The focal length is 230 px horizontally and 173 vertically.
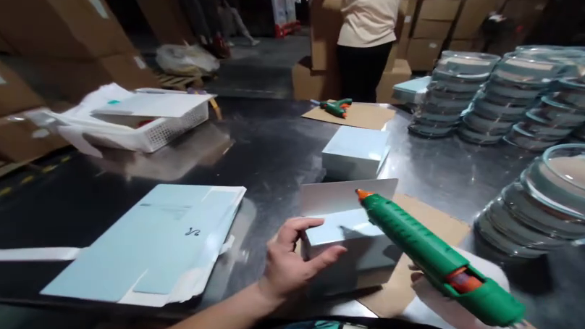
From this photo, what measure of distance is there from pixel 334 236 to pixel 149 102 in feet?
3.096

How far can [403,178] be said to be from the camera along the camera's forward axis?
0.621 metres

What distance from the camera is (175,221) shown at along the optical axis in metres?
0.476

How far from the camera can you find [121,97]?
982mm

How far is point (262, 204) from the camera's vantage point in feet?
2.044

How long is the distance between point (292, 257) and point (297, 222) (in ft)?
0.183

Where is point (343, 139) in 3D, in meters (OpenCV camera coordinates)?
(0.133, -0.082, 0.590)

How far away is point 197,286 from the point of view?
36.0cm

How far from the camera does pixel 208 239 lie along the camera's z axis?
1.412ft

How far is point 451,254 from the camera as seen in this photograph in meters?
0.148

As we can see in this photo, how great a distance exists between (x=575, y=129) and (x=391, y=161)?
2.002ft

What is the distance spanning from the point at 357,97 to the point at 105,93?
1669mm

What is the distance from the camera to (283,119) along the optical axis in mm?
1014

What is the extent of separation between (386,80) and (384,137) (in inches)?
66.07

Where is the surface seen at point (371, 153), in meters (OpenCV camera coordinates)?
(0.190, -0.035, 0.538)

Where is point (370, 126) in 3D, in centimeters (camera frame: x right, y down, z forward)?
(31.5, -20.1, 92.0)

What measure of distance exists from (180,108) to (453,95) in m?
0.891

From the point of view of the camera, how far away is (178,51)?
3591mm
